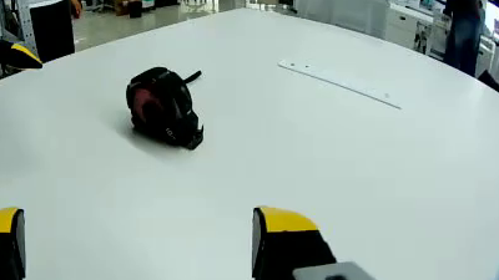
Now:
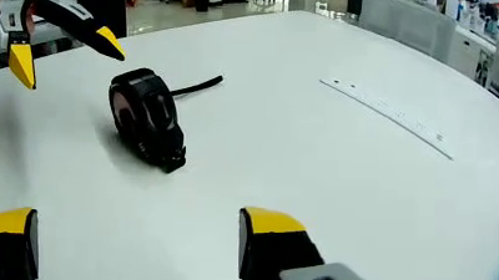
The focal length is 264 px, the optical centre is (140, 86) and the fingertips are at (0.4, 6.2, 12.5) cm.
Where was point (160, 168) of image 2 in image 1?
[186, 148]
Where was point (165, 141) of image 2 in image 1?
[189, 123]
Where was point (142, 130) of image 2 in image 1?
[169, 117]
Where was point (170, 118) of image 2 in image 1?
[188, 105]
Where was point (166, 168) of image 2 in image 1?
[191, 147]
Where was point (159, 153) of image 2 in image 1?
[184, 135]
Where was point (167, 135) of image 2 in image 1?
[187, 119]
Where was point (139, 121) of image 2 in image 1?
[166, 110]
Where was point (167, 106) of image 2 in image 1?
[187, 95]
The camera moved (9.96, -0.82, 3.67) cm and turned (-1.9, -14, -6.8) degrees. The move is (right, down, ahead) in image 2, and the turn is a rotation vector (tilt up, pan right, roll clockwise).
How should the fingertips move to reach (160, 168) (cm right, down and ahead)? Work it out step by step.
Same point in image 1: (186, 148)
Lens distortion: small
Without the rotation = (186, 148) rotated by (1.9, 14, 6.8) degrees = (248, 152)
Shift in x = 248 - 160 = 88 px
Pixels from centre = 248 - 140 = 108 px
Depth = (focal length × move right - pixels from centre × move ahead) / shift = (264 × 9.96 - 108 × 3.67) / 88 = (2629.44 - 396.36) / 88 = 2233.08 / 88 = 25.4 cm
Right of the camera ≈ 2.0 cm
Down from the camera ≈ 8.2 cm
From the fingertips = (right, down, depth) - fingertips = (2.0, 8.2, 25.4) - (0.4, 6.2, 12.5) = (1.6, 2.0, 12.9) cm
Would the fingertips close on that exact spot? no
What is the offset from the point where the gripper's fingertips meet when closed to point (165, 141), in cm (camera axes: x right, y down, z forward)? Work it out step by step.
Same point in image 1: (189, 123)
Lens distortion: small
Without the rotation = (189, 123) rotated by (1.9, 14, 6.8) degrees = (255, 127)
Shift in x = 255 - 165 = 90 px
Pixels from centre = 255 - 140 = 115 px
Depth = (focal length × move right - pixels from centre × move ahead) / shift = (264 × 9.96 - 115 × 3.67) / 90 = (2629.44 - 422.05) / 90 = 2207.39 / 90 = 24.5 cm
Right of the camera = (x - centre x) × depth / focal length = (165 - 140) × 24.5 / 264 = 2.3 cm
Down from the camera = (y - centre y) × depth / focal length = (141 - 86) × 24.5 / 264 = 5.1 cm
From the fingertips = (right, down, depth) - fingertips = (2.3, 5.1, 24.5) - (0.4, 6.2, 12.5) = (1.9, -1.1, 12.0) cm
Would the fingertips close on that exact spot? no
